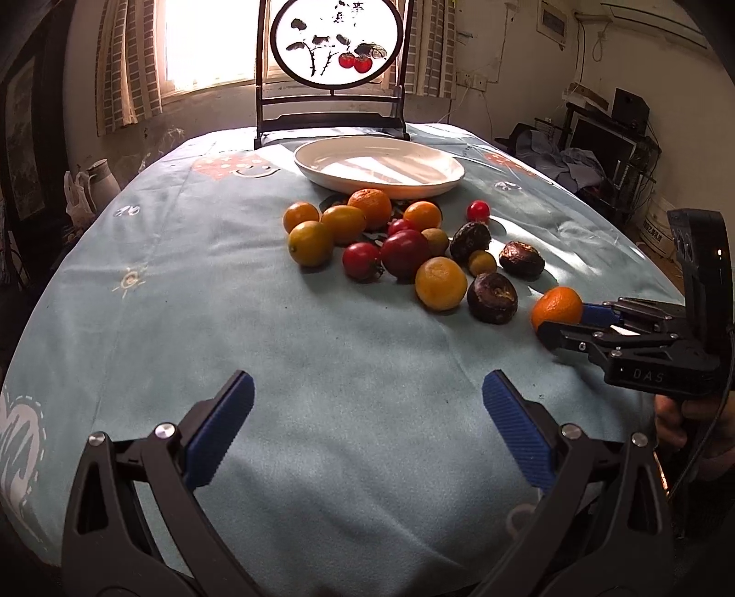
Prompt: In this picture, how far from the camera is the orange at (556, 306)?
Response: ~6.9 inches.

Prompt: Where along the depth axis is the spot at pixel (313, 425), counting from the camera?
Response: ~5.2 inches.

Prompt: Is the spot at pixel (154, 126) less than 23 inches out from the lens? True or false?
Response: False.

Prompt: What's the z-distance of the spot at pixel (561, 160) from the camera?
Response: ~39.5 inches.

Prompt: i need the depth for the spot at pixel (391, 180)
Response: ~15.1 inches.

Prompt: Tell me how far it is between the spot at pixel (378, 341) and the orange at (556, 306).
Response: ~5.3 inches.

